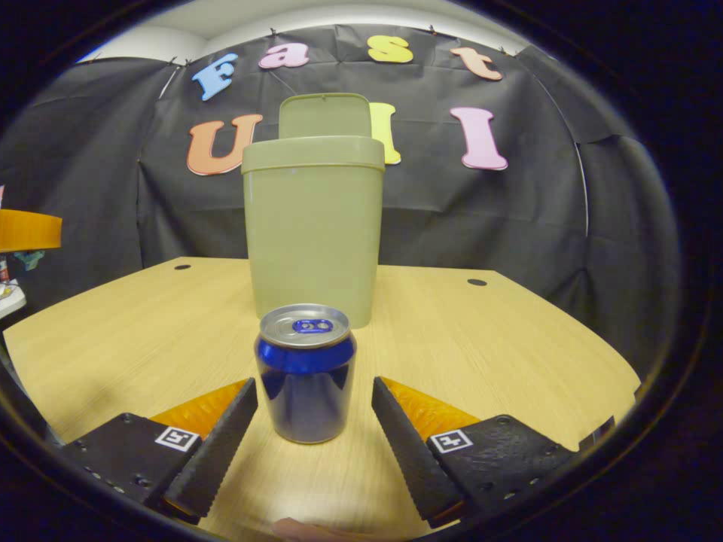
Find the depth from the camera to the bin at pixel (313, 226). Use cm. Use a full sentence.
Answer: The bin at pixel (313, 226) has a depth from the camera of 30.7 cm.
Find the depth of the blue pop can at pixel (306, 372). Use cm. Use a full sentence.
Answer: The blue pop can at pixel (306, 372) has a depth from the camera of 11.7 cm.
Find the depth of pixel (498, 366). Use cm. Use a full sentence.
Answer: Pixel (498, 366) has a depth from the camera of 25.0 cm.
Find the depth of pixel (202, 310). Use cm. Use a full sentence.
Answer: Pixel (202, 310) has a depth from the camera of 35.3 cm.
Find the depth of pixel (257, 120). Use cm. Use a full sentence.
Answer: Pixel (257, 120) has a depth from the camera of 69.0 cm.
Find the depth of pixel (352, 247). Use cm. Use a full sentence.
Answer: Pixel (352, 247) has a depth from the camera of 32.2 cm.
